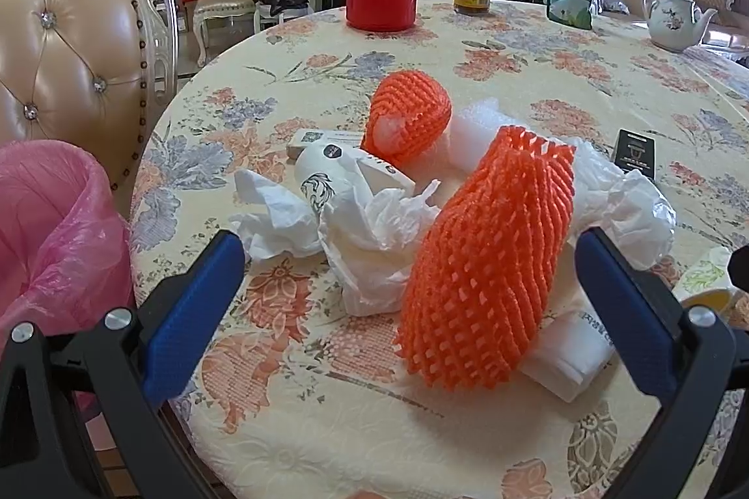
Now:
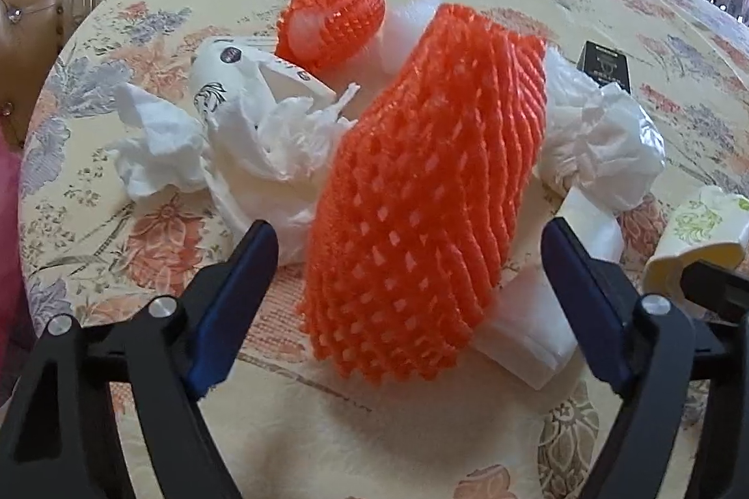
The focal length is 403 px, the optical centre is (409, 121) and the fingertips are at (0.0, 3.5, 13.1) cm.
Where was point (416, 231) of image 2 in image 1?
[487, 278]
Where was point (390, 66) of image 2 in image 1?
[456, 160]
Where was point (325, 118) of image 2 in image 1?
[414, 205]
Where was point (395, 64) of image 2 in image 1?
[462, 161]
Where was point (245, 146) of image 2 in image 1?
[355, 226]
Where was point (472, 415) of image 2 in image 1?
[519, 420]
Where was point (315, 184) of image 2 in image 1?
[406, 253]
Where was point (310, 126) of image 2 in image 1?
[403, 211]
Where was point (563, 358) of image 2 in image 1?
[586, 380]
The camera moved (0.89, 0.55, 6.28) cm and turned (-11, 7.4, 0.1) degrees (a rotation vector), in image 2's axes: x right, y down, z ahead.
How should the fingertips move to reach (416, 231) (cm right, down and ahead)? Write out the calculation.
In image 1: (487, 278)
Lens distortion: too large to triangulate
Depth by eye ~ 9.2 cm
Right of the camera = (x - centre x) * depth / focal length = (416 - 409) * 9.2 / 403 = 0.2 cm
Down from the camera = (y - centre y) * depth / focal length = (231 - 121) * 9.2 / 403 = 2.5 cm
From the fingertips = (right, down, depth) - fingertips = (0.2, 2.5, 9.2) - (0.0, 3.5, 13.1) = (0.2, -1.0, -3.9) cm
Is that point where the fingertips would close? no
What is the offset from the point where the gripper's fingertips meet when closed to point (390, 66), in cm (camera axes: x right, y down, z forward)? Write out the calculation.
In image 1: (456, 160)
Lens distortion: small
Without the rotation = (456, 160) rotated by (11, -7.4, -0.1) degrees = (404, 82)
Disparity in y = 82 - 66 = 16 px
Pixels from centre = 82 - 121 = -39 px
Depth = (focal length * move down - pixels from centre * move ahead) / disparity = (403 * 0.55 - (-39) * 6.28) / 16 = (221.65 - (-244.92)) / 16 = 466.57 / 16 = 29.2 cm
Right of the camera = (x - centre x) * depth / focal length = (390 - 409) * 29.2 / 403 = -1.4 cm
Down from the camera = (y - centre y) * depth / focal length = (66 - 121) * 29.2 / 403 = -4.0 cm
From the fingertips = (right, down, depth) - fingertips = (-1.4, -4.0, 29.2) - (0.0, 3.5, 13.1) = (-1.4, -7.5, 16.1) cm
Is that point where the fingertips would close? no
